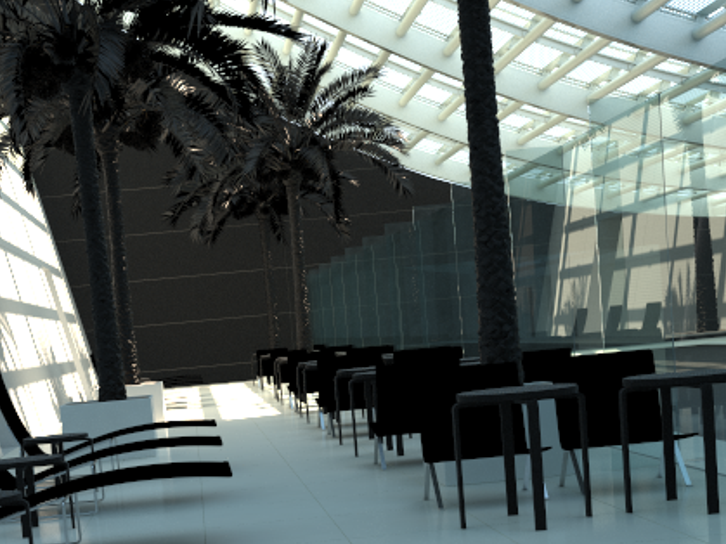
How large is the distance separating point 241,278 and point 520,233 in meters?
28.1

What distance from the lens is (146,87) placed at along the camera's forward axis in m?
21.3

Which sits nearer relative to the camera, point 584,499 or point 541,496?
point 541,496

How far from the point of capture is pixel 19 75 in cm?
1523

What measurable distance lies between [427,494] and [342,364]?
735 cm

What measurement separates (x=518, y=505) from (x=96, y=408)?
7.78 metres

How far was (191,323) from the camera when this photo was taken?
41.5 m

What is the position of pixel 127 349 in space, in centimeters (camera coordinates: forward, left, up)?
(2260, 353, -115)

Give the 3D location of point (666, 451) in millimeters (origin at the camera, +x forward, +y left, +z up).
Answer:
(9189, -1820, -1085)

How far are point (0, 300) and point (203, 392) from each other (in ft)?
39.3

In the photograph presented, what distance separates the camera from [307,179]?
31.1m

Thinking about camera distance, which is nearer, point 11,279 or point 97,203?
point 97,203

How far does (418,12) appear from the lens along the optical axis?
2754cm

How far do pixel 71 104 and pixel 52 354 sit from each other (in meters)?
13.5

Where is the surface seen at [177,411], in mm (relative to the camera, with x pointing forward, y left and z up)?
(26809, 3306, -2470)

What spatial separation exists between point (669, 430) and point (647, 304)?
2091 millimetres

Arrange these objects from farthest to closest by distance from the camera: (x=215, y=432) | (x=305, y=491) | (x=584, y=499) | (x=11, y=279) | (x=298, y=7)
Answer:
(x=298, y=7) > (x=11, y=279) > (x=215, y=432) > (x=305, y=491) > (x=584, y=499)

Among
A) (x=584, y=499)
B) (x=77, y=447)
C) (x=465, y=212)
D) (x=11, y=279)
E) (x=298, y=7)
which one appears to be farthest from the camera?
(x=298, y=7)

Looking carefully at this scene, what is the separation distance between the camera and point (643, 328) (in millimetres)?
11148

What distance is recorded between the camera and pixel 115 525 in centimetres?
1021

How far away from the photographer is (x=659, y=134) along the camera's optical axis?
11.2m

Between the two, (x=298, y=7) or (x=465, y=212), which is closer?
(x=465, y=212)

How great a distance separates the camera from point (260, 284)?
4175 centimetres
